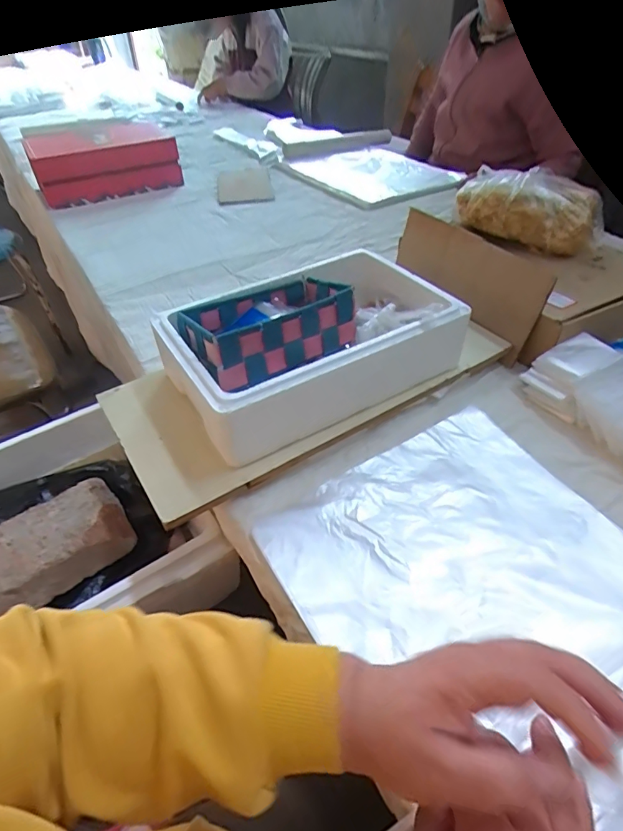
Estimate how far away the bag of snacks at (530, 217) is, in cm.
72.5
